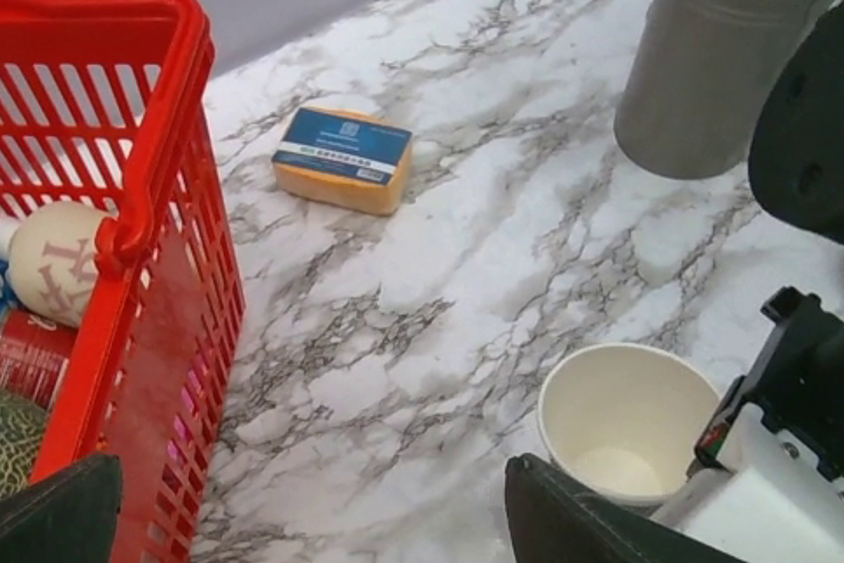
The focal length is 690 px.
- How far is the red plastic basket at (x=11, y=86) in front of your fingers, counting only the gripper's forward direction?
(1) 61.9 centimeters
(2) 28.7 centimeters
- (2) 28.7 centimeters
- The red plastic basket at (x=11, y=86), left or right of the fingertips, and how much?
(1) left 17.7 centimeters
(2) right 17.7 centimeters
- (1) left 17.7 centimeters
